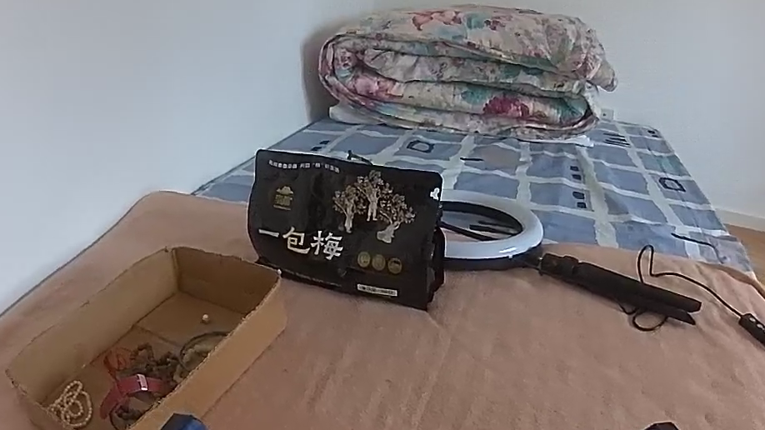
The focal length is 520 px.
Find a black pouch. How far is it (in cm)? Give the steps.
Position in the image: (345, 227)
Opposite edges: (339, 291), (356, 160)
Size in the image = √((356 - 339)² + (291 - 160)²) = 132 px
True size ≈ 15.0 cm
Depth = focal length · true size / size in the image = 520 · 15.0 / 132 = 59.1 cm
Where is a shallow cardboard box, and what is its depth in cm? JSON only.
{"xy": [239, 337], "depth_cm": 42.9}
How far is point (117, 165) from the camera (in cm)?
70.7
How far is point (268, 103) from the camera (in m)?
1.131
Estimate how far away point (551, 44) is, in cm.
110.0
